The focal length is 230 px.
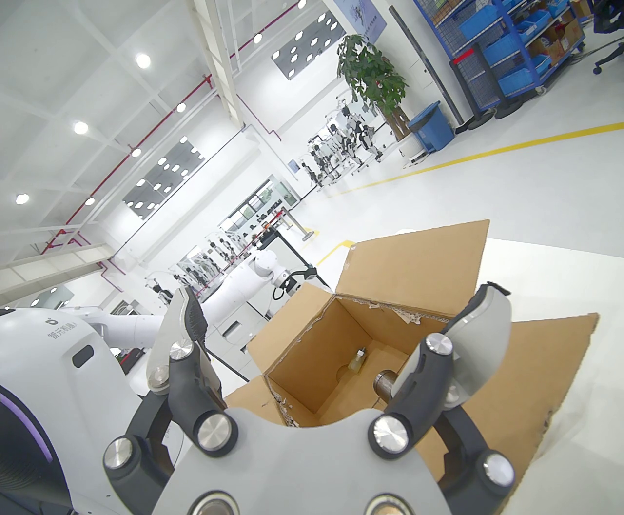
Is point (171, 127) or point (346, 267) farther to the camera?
point (171, 127)

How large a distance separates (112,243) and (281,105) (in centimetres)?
529.2

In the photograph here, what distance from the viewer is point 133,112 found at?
443.7cm

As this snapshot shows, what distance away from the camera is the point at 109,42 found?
3.152 meters

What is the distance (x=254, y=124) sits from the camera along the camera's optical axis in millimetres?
5671

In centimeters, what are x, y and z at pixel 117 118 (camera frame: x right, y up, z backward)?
(-371.7, 261.1, -426.0)

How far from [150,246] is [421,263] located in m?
6.613

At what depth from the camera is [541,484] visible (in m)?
0.239

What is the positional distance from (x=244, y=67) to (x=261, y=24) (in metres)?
0.919

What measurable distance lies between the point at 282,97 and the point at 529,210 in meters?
5.962

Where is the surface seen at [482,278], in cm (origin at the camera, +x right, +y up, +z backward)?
(34.8, -4.5, -48.9)

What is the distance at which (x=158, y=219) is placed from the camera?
553.6cm

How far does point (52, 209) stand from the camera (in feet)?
14.900

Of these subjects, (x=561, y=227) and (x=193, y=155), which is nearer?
(x=561, y=227)

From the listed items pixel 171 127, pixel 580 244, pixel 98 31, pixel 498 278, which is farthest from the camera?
pixel 171 127

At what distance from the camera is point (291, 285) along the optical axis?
82.2 cm

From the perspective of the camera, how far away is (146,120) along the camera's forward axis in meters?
4.906

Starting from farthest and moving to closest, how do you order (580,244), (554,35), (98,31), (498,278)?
(98,31)
(554,35)
(580,244)
(498,278)

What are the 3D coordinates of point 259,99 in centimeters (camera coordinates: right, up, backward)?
(-132.1, 380.6, -565.0)

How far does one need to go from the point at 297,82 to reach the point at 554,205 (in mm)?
6154

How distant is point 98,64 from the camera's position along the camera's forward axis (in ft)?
10.730

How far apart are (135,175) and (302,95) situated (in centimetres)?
437.0

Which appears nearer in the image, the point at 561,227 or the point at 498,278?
the point at 498,278
